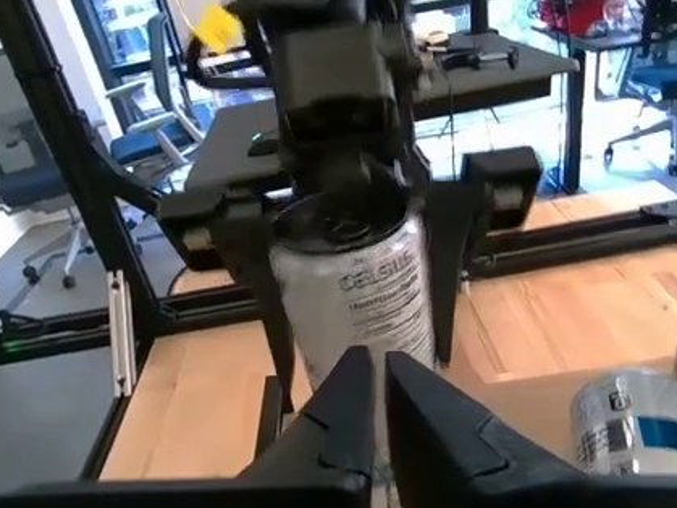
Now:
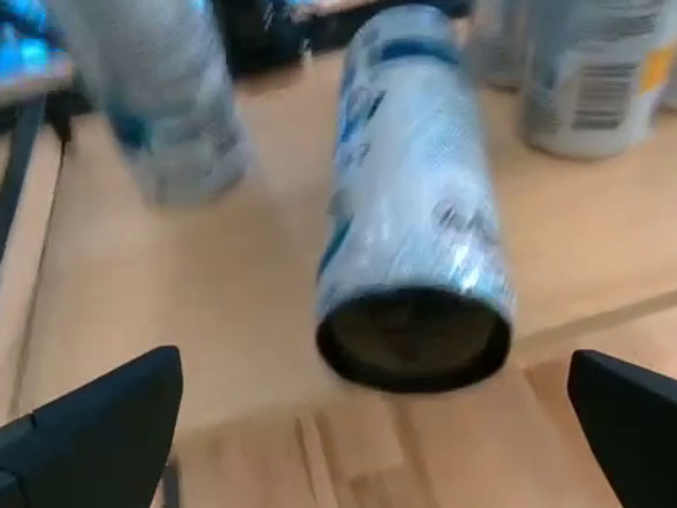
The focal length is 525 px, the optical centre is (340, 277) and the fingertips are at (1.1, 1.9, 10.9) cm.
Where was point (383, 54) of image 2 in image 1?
[642, 435]
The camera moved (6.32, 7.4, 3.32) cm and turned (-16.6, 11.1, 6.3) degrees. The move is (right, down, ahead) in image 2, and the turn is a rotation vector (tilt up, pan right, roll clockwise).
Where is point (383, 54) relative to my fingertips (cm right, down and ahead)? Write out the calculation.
In image 1: (642, 435)
Lens distortion: small
Corrected for the turn = (642, 435) rotated by (16.6, -11.1, -6.3) degrees = (517, 247)
Parallax in y = 247 − 54 = 193 px
Pixels from centre = 247 − 277 = -30 px
Depth = (focal length × move down − pixels from centre × move ahead) ÷ parallax = (525 × 7.4 − (-30) × 3.32) ÷ 193 = (3885 − (-99.6)) ÷ 193 = 3984.6 ÷ 193 = 20.6 cm
Right of the camera = (x − centre x) × depth ÷ focal length = (383 − 340) × 20.6 ÷ 525 = 1.7 cm
Down from the camera = (y − centre y) × depth ÷ focal length = (54 − 277) × 20.6 ÷ 525 = -8.8 cm
Offset = (right, down, depth) − fingertips = (1.7, -8.8, 20.6) − (1.1, 1.9, 10.9) = (0.6, -10.7, 9.7) cm
If I closed now, would that point be between the fingertips? no
